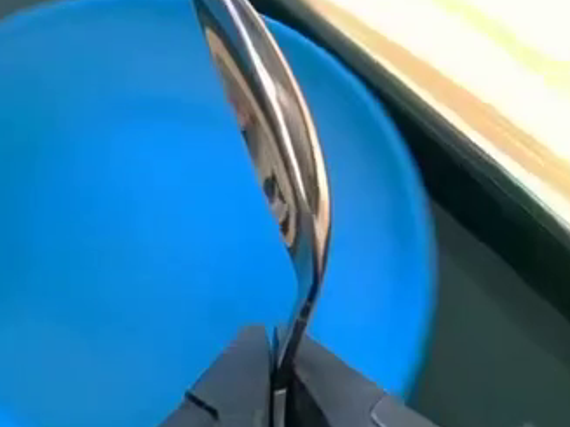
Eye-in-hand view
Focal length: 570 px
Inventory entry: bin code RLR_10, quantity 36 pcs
Query: Estimate the distance from the camera to the point at (569, 81). I need it in cm. Write numbers in words.
Result: twenty-nine centimetres
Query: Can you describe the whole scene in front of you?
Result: A shiny silver spoon is held in dark gripper fingers at the bottom of the view. Behind it is a round, bright-blue plate or shallow dish on a dark surface. A pale, tan-striped surface with a dark edge fills the upper right corner.
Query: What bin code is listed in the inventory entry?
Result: RLR_10
Query: How much farther off is the point at (556, 103) than the round bright-blue plate at (53, 232)? I need it in cm. Write numbers in words.
Result: five centimetres
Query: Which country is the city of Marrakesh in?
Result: Marrakesh is in Morocco.
Query: How much distance separates the camera from the point at (9, 14)? I need it in cm. Write numbers in words.
Result: twenty-eight centimetres
Query: I'd like to know the distance between the round bright-blue plate at (53, 232) and the point at (98, 100). I need it in cm. Write numbers in words.
Result: seven centimetres
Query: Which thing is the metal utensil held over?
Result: The round blue plate
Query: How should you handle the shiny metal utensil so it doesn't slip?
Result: Grip its thin handle firmly and move slowly
